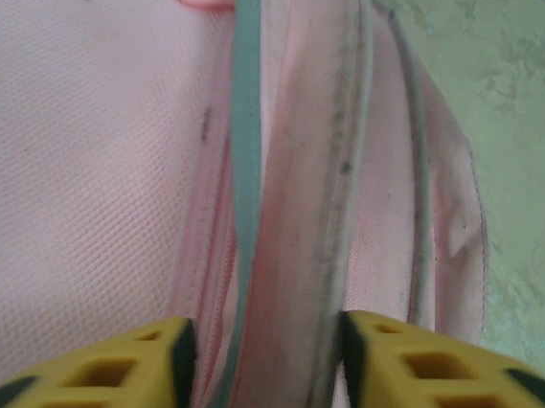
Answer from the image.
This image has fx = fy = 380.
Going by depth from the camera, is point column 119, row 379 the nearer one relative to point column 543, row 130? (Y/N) Y
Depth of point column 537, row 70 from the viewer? 38.7 cm
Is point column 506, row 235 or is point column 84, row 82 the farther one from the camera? point column 506, row 235
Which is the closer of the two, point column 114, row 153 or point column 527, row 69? point column 114, row 153
